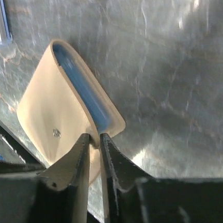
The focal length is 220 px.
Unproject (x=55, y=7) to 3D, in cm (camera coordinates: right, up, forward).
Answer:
(-3.9, 7.2, 15.1)

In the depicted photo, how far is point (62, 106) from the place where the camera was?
0.158 meters

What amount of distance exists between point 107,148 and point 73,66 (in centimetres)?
6.8

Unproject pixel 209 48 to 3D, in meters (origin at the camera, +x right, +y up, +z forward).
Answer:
(0.043, 0.027, 0.100)

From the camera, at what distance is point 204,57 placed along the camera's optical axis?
103 millimetres

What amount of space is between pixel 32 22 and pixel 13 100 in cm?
11.2

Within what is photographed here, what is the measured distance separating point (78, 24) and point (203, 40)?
0.080m

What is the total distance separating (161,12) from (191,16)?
0.014 meters

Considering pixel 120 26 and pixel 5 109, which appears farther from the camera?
pixel 5 109

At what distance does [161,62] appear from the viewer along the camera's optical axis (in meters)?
0.117

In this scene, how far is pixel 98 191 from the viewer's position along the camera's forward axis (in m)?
0.207

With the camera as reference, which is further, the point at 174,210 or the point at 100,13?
the point at 100,13

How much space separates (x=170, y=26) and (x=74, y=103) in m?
0.074

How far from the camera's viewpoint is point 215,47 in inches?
3.86

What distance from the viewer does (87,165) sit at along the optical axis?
10.3 cm

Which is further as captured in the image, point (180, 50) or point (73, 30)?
point (73, 30)

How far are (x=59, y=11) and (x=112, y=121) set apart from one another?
0.273 ft

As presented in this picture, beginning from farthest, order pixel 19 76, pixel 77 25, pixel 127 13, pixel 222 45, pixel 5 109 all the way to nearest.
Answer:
1. pixel 5 109
2. pixel 19 76
3. pixel 77 25
4. pixel 127 13
5. pixel 222 45

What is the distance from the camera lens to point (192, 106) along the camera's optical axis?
0.115m

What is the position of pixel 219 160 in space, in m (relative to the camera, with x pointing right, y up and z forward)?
(0.055, -0.025, 0.117)

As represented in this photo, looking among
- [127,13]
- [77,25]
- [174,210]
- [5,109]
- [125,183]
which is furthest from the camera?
[5,109]

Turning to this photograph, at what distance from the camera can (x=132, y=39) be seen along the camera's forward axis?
122 millimetres

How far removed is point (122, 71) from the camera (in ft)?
0.444
